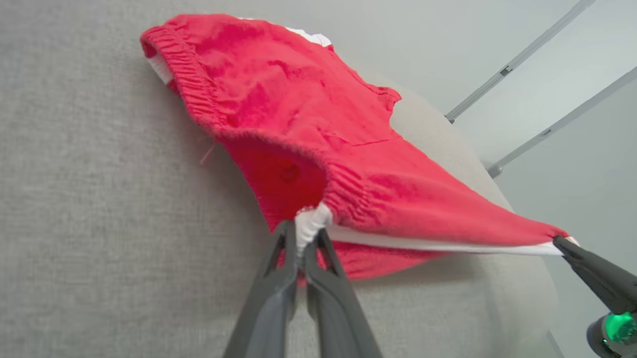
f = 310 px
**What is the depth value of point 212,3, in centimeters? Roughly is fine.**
31 cm

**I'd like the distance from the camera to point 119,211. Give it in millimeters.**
140 mm

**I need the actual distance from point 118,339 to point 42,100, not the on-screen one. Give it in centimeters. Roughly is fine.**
12 cm

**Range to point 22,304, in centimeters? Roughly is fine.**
10 cm

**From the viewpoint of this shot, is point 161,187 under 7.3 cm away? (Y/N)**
N

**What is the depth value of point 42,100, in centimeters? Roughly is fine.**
14 cm

